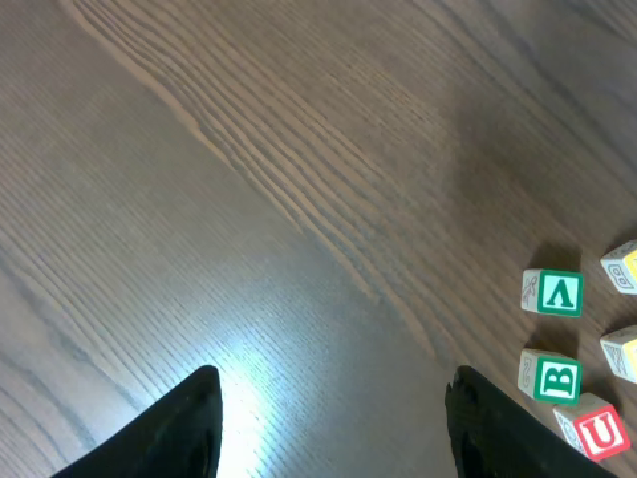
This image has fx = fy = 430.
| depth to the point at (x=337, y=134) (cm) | 34.5 |
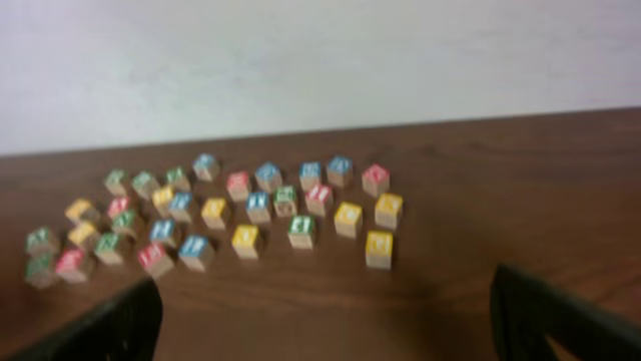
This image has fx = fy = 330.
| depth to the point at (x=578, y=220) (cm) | 40.8 |
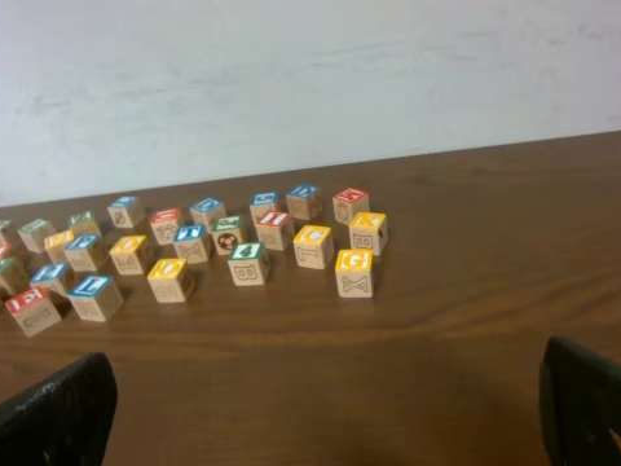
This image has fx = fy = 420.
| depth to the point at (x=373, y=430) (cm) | 25.8 |
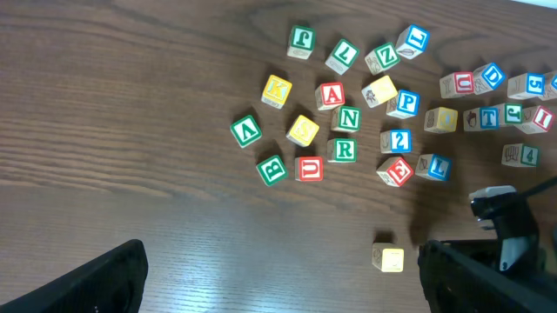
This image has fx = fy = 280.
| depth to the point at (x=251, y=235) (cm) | 37.6 |
